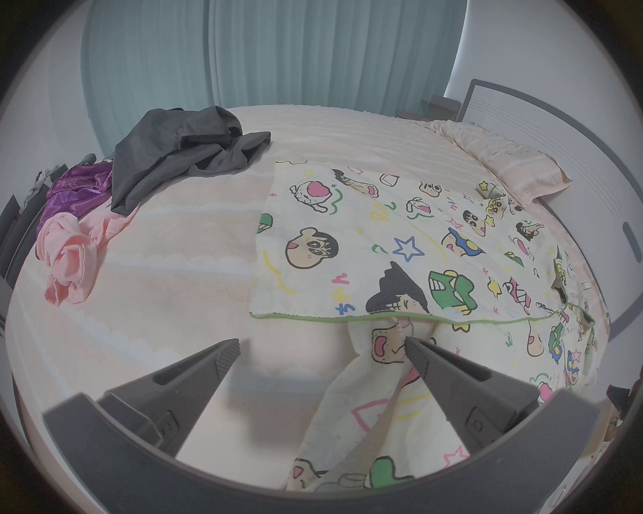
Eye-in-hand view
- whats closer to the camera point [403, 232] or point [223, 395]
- Point [223, 395].
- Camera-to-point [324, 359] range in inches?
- About 3.7 inches.
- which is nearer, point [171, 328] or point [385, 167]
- Point [171, 328].
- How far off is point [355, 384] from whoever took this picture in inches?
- About 3.2 inches.
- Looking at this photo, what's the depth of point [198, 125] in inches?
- About 8.6 inches.
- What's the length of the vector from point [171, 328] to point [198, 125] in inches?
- About 12.9 inches.
